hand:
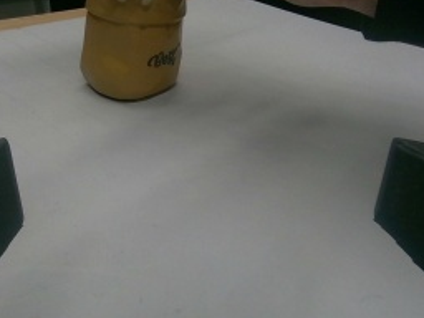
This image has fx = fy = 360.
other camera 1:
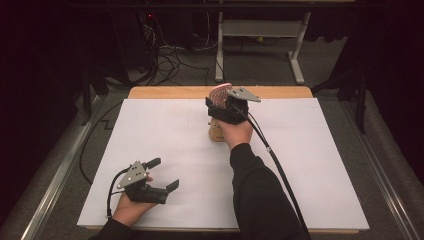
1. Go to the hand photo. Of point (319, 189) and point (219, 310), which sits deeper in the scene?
point (319, 189)
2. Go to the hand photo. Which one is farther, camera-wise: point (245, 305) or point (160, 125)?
point (160, 125)
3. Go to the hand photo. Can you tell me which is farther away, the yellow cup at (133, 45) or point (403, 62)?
point (403, 62)
